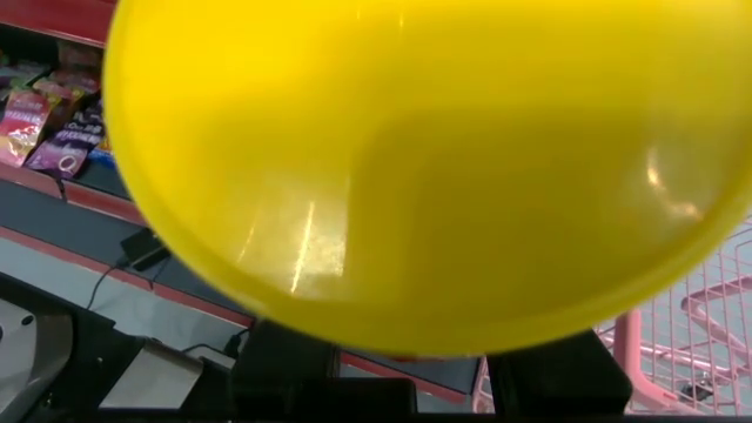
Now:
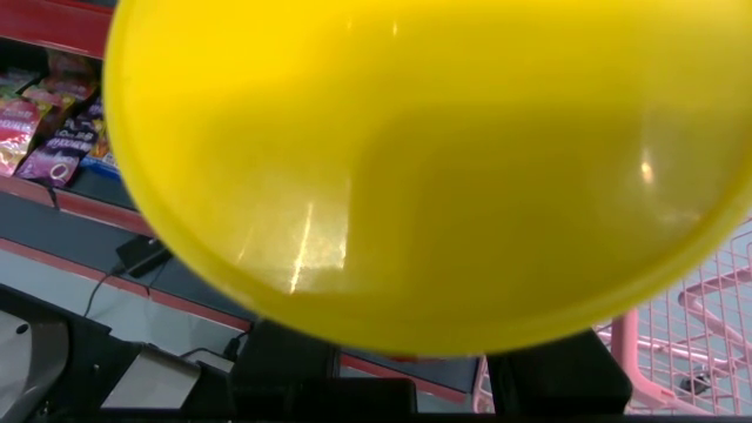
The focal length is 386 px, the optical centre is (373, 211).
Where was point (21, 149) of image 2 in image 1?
[30, 141]
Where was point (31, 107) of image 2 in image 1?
[41, 99]
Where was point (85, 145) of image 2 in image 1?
[93, 137]
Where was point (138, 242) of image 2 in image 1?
[142, 236]
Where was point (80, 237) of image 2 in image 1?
[85, 230]
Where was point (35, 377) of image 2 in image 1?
[39, 369]
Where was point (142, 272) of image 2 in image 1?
[146, 265]
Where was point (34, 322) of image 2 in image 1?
[39, 314]
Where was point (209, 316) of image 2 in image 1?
[212, 312]
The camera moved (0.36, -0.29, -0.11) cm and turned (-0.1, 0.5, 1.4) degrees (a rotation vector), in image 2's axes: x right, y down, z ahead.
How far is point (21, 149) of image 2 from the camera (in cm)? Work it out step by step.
Same point in image 1: (30, 141)
Lens distortion: small
Without the rotation = (30, 141) rotated by (0.1, -0.5, -1.4) degrees = (22, 148)
Shift in x = 22 - 21 = 1 px, too small to triangulate
Depth by eye ≈ 75.2 cm
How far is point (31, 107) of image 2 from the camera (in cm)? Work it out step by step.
Same point in image 1: (41, 99)
Lens distortion: small
Without the rotation = (41, 99) rotated by (0.1, -0.5, -1.4) degrees = (32, 106)
Shift in x = 32 - 31 = 1 px, too small to triangulate
Depth by eye ≈ 78.3 cm
